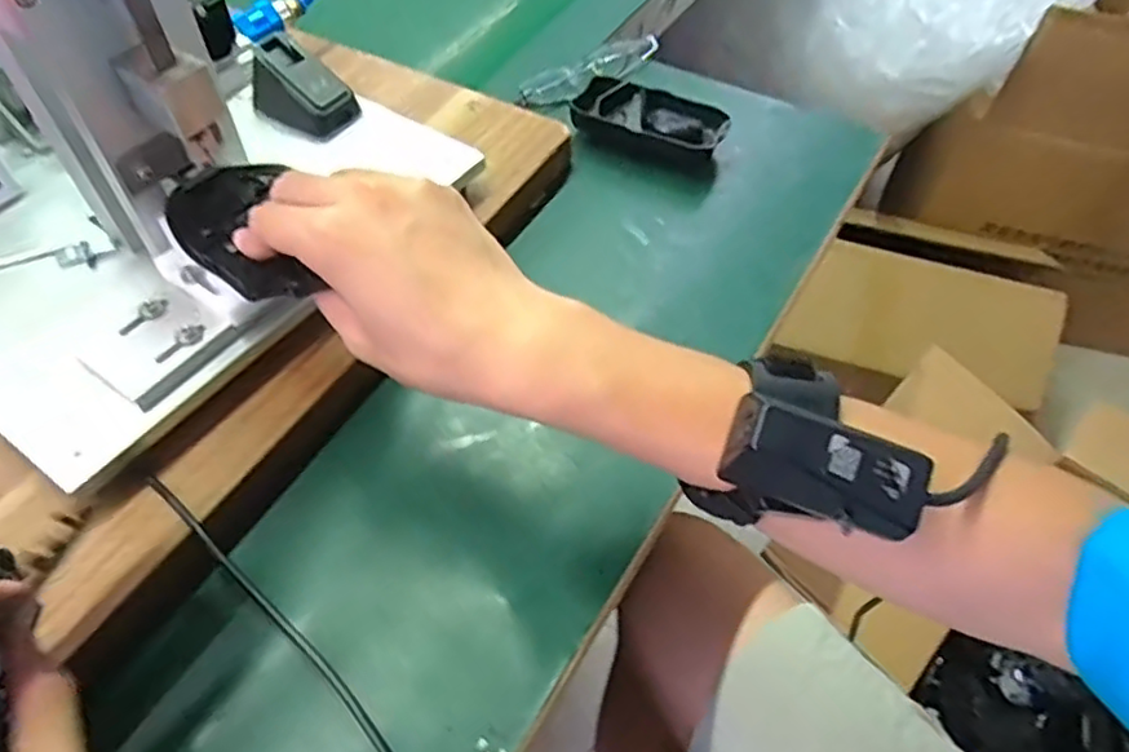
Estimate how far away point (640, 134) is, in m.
0.533
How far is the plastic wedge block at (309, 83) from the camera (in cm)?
48.1
